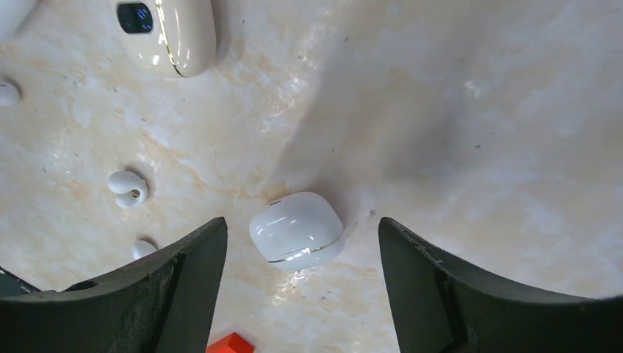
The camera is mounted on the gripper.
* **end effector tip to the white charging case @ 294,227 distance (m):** 0.029
